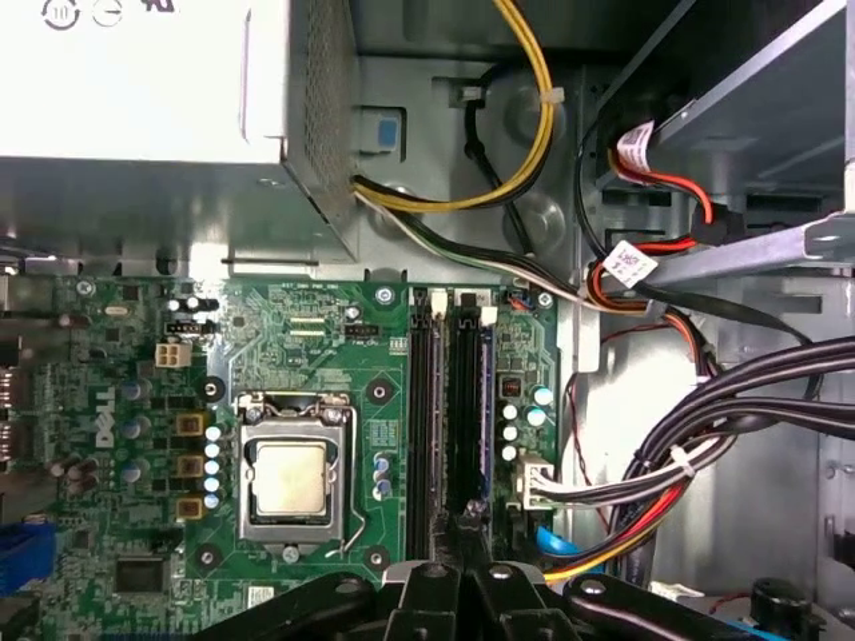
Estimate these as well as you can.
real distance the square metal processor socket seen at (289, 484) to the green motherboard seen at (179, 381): 2.6 in
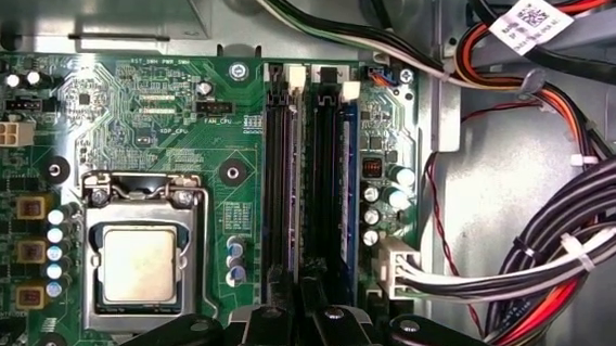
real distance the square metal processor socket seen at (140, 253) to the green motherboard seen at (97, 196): 1.2 in
